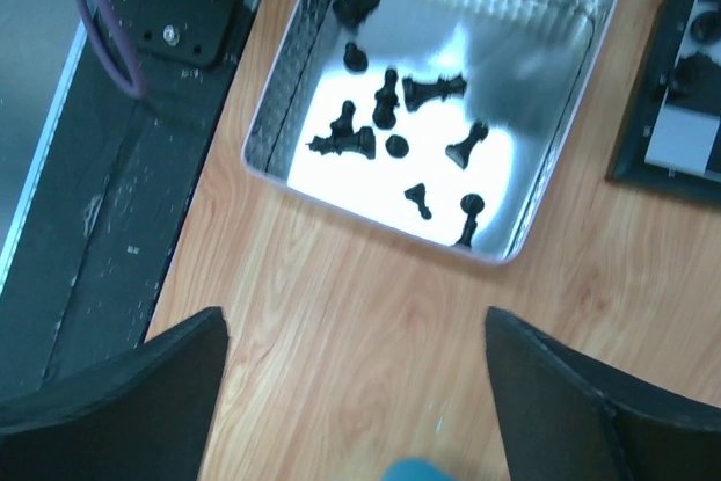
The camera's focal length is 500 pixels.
The vertical direction in the picture that takes the silver tray at (515, 36) to the black pawn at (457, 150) is down.
In image coordinates, the gripper lies on the following side of the black pawn: left.
Horizontally, the silver tray at (515, 36) falls on this side of the gripper in the photo: right
